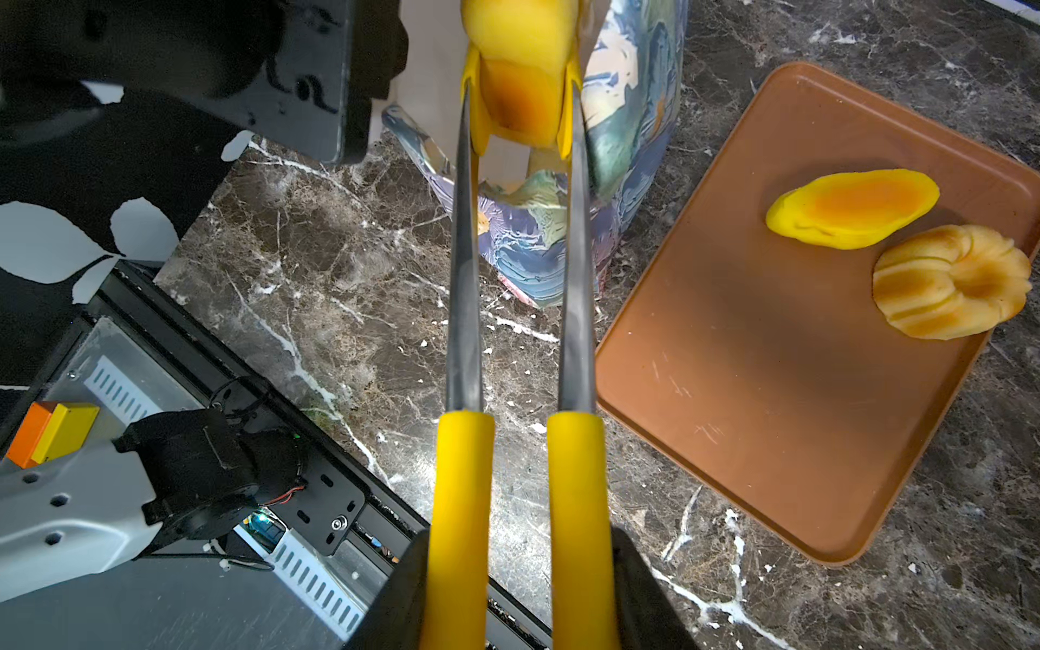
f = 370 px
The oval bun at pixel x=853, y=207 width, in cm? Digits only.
6.2

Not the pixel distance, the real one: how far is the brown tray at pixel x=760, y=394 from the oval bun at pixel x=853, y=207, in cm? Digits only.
16.6

